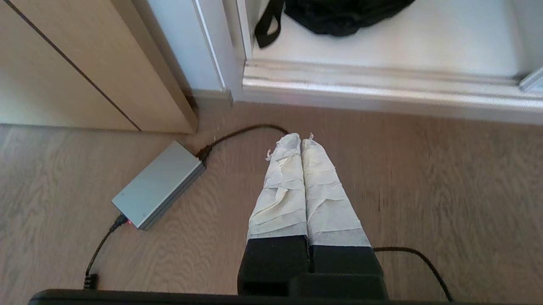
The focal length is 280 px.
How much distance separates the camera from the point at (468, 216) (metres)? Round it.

0.68 m from the camera.

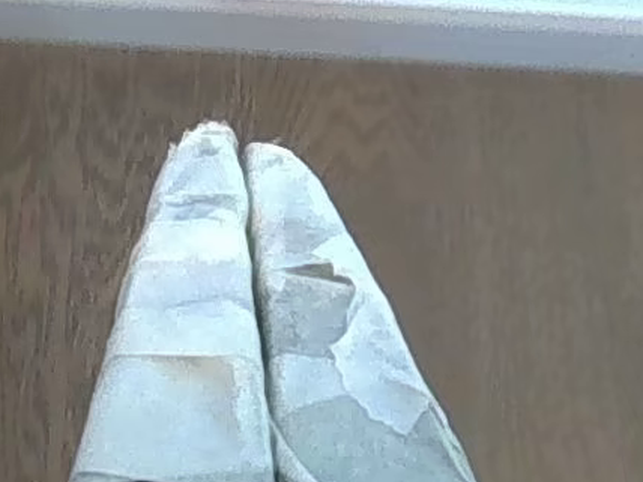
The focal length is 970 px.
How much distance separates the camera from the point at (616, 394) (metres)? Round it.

0.74 m from the camera.

